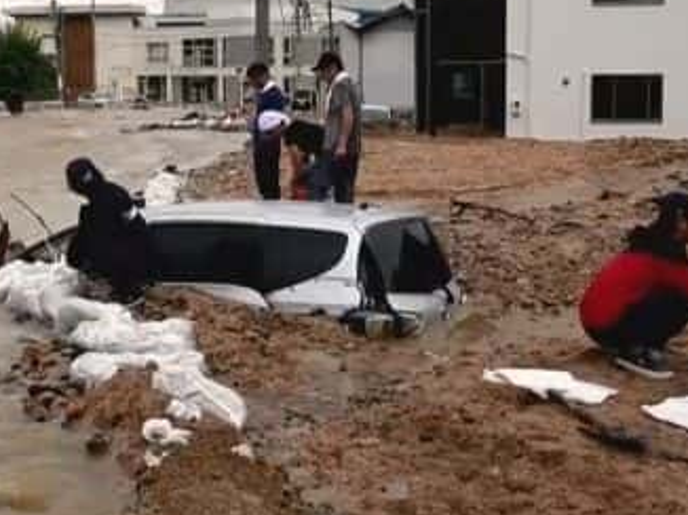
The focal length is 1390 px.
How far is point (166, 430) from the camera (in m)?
6.812
